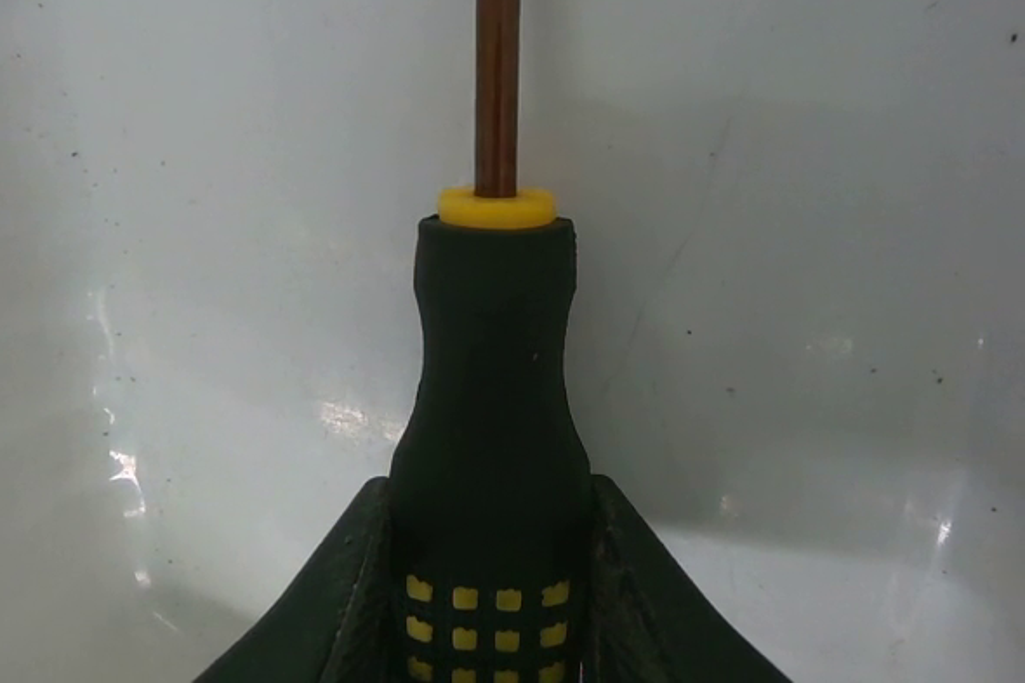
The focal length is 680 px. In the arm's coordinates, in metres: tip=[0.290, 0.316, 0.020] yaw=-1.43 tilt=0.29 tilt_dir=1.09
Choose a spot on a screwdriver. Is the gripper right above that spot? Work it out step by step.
Screwdriver: at (490, 353)
Spot straight below the gripper: (490, 515)
Error right in the picture ≈ 0.002 m
Error up in the picture ≈ 0.029 m
Picture right, in the arm's axes = (cos(yaw), sin(yaw)) = (cos(-1.43), sin(-1.43)) = (0.140, -0.990)
Picture up, in the arm's axes = (-sin(yaw), cos(yaw)) = (0.990, 0.140)
Move = error right × picture right + error up × picture up = 0.002 × (0.140, -0.990) + 0.029 × (0.990, 0.140) = (0.029, 0.002) m
Goal = tip + move = (0.290, 0.316) + (0.029, 0.002) = (0.319, 0.318) m
Length of the move = √(0.029² + 0.002²) = 0.029 m
Lined up (within 0.02 m)? 0.029 ≥ 0.02, so no
